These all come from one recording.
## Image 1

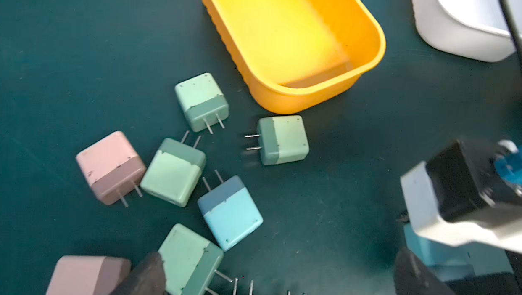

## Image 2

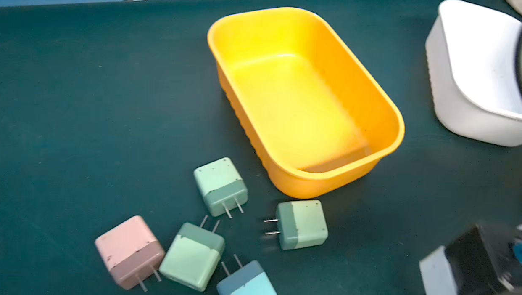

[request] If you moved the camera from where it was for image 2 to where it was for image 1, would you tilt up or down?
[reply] down
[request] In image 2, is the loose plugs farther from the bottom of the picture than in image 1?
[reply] no
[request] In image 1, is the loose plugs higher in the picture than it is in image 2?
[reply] yes
